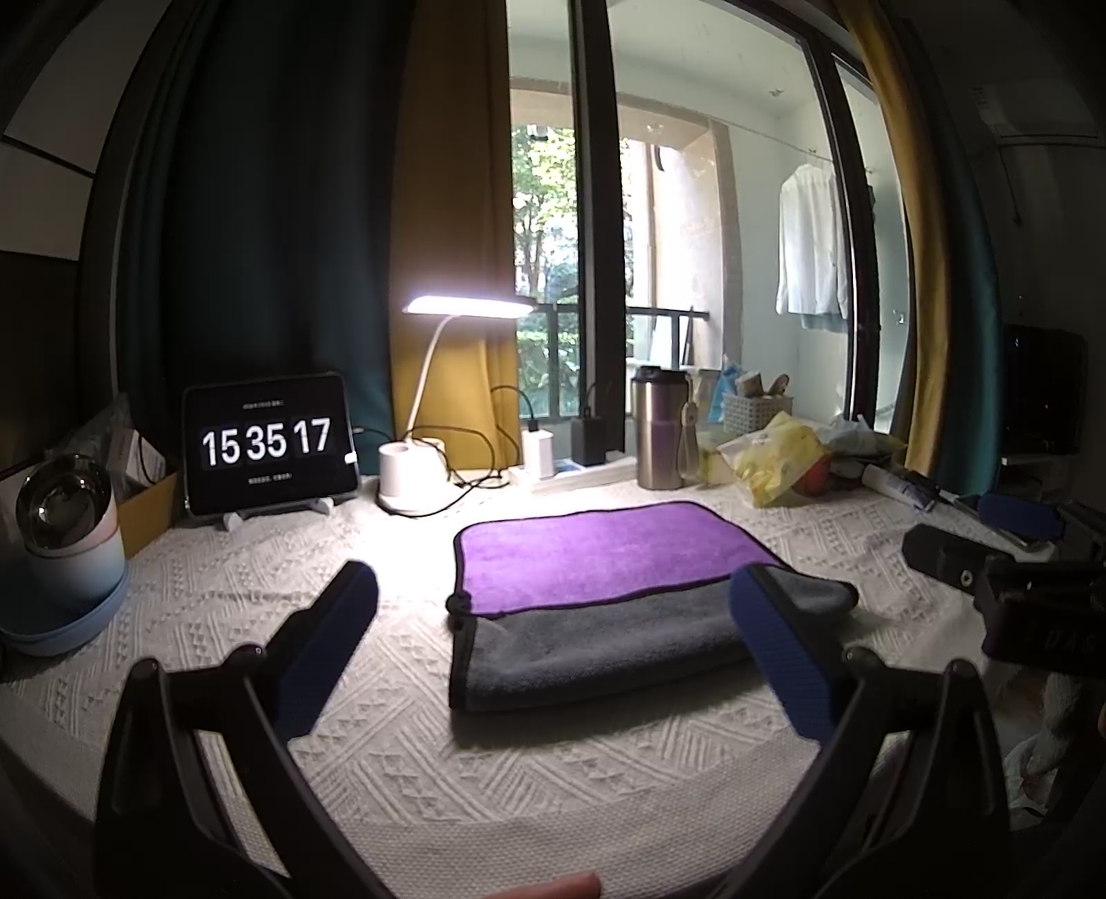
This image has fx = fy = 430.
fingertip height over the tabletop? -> 13.2 centimeters
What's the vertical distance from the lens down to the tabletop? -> 20.0 centimeters
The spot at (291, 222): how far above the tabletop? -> 39.1 centimeters
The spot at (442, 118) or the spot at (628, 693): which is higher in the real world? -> the spot at (442, 118)
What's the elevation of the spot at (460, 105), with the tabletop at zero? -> 54.8 centimeters
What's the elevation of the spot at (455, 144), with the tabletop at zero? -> 48.2 centimeters
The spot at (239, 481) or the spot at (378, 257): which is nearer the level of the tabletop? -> the spot at (239, 481)
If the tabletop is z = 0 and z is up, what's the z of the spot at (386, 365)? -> 17.1 centimeters
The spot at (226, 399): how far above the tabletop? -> 15.2 centimeters
